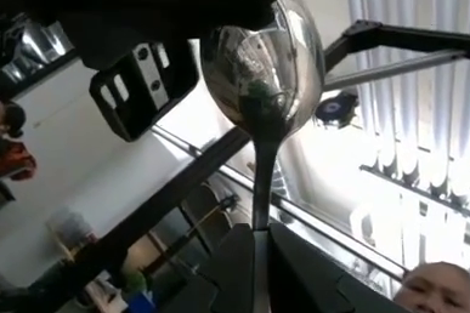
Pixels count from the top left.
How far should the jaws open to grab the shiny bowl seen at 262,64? 0.034 meters
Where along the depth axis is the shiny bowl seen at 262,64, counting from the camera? 0.106 meters
